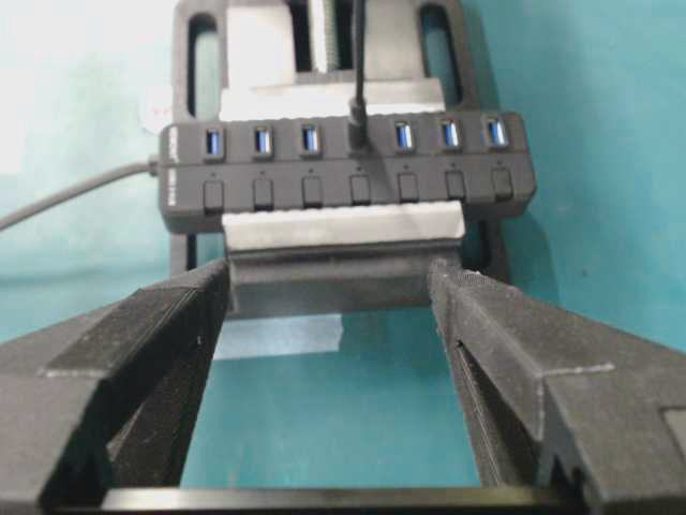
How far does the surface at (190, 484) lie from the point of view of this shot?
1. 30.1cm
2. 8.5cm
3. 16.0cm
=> 1.
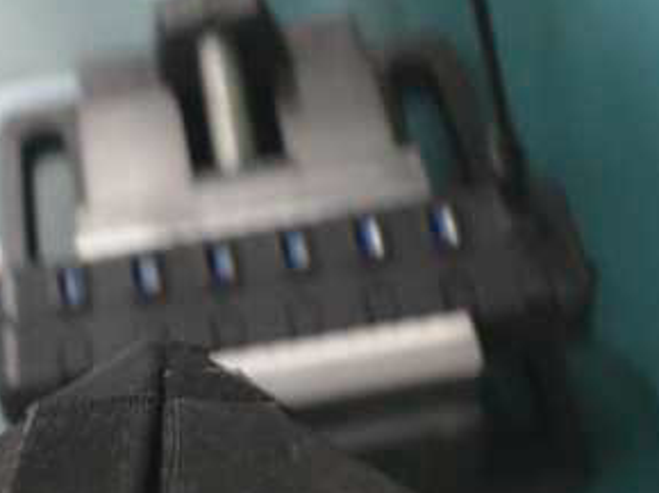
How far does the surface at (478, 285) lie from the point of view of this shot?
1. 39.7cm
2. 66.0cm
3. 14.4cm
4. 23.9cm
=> 1.
